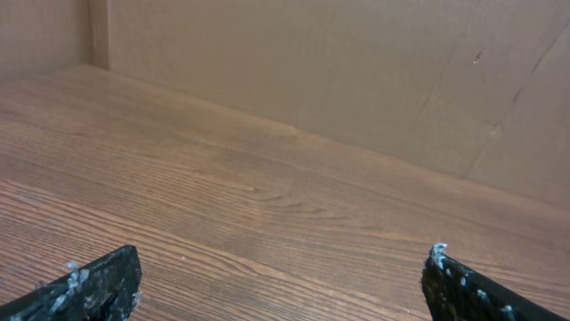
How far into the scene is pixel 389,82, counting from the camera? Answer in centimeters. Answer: around 55.5cm
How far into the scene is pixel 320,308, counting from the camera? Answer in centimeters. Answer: around 27.3cm
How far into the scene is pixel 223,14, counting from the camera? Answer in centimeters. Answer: around 55.4cm
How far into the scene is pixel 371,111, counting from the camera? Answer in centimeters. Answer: around 58.5cm
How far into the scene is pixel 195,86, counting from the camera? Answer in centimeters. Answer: around 62.9cm
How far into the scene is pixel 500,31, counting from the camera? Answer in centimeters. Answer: around 48.8cm
